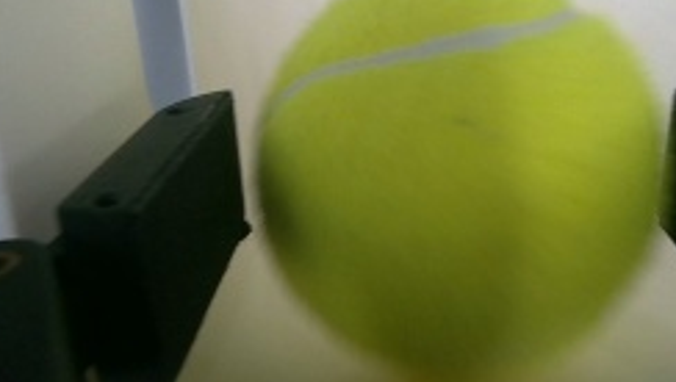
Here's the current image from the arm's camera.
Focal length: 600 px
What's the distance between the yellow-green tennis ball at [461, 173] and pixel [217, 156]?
1.5 inches
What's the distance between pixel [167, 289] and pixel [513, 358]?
2.3 inches
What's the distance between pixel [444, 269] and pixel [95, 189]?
2.1 inches
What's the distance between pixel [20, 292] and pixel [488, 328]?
2.7 inches
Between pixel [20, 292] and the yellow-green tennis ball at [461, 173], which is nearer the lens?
pixel [20, 292]
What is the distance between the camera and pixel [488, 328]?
4.0 inches
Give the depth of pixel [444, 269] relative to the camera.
3.9 inches
